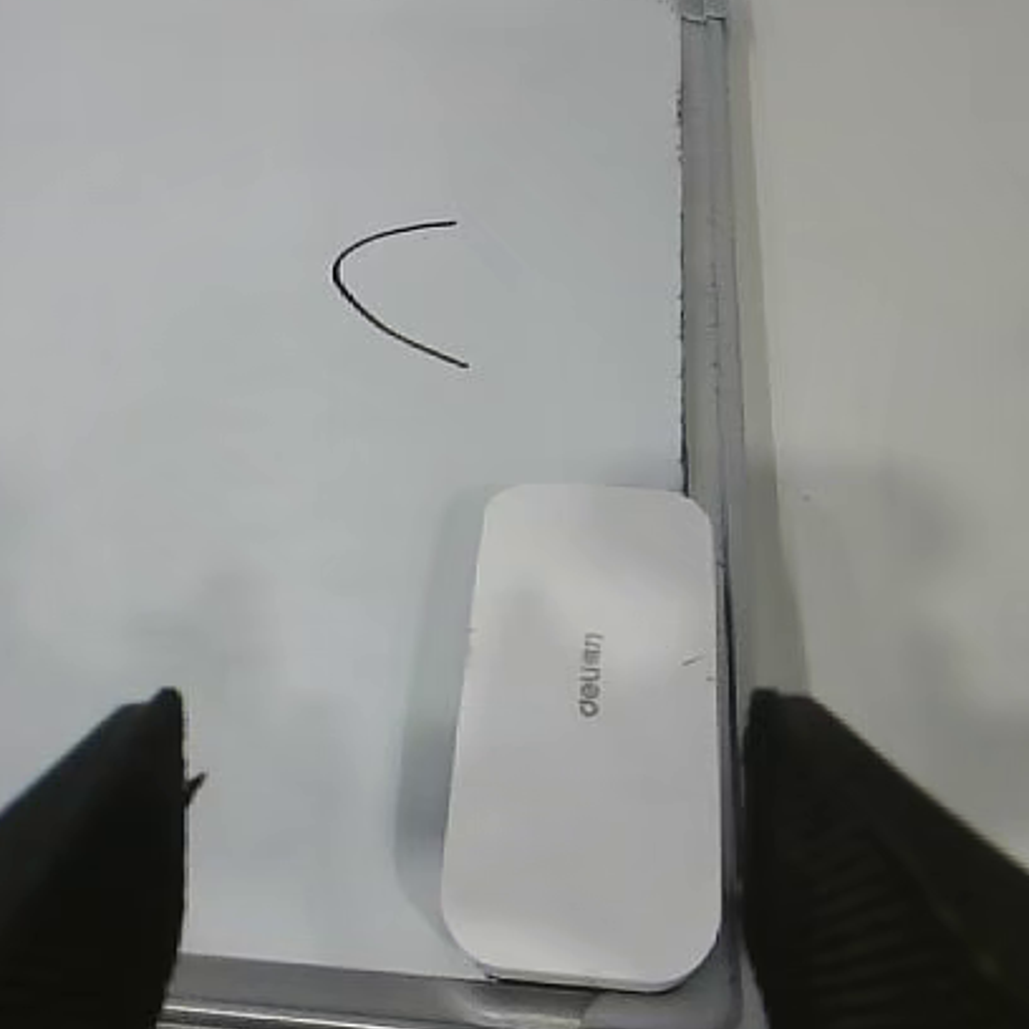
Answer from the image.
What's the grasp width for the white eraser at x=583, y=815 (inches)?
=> 2.1 in
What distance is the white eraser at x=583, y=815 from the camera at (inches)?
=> 9.4 in
